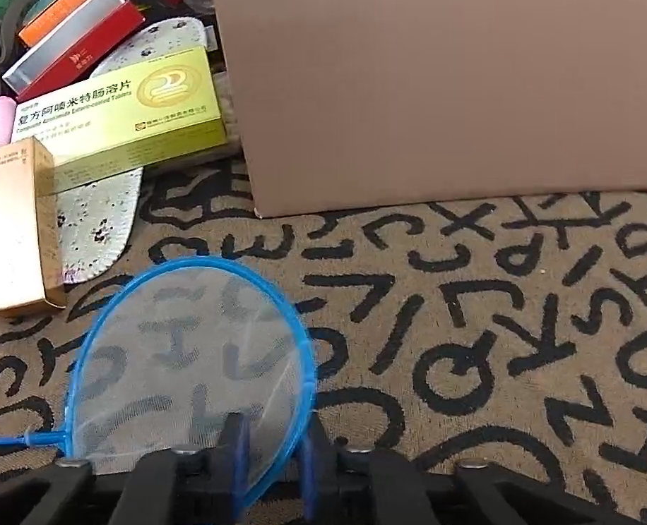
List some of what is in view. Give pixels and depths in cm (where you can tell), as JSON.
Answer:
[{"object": "blue hand net", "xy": [191, 364]}, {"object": "gold carton", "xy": [22, 230], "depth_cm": 21.0}, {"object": "pink-brown open box", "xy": [474, 75], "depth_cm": 20.6}, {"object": "yellow-green medicine box", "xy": [121, 117], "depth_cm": 25.7}]

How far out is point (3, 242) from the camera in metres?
0.209

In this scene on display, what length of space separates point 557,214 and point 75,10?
1.052 ft

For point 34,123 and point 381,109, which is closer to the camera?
point 381,109

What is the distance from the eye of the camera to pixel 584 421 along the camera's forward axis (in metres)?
0.162

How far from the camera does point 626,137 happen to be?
231 mm

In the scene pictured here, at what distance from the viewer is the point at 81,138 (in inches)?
9.96

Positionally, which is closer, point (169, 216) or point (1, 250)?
point (1, 250)

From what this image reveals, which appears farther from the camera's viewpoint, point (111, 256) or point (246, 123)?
point (111, 256)

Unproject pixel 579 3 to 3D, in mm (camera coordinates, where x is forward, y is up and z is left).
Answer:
(182, 108, -108)

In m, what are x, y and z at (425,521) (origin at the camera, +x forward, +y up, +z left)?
(0.068, -0.037, -0.015)

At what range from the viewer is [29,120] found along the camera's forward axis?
265 mm

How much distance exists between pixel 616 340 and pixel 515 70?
0.118 meters

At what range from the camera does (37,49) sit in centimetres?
29.6

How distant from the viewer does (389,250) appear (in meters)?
0.231

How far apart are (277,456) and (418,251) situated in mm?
132

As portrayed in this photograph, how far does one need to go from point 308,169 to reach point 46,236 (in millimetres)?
124

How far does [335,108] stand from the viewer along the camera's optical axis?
8.46 inches
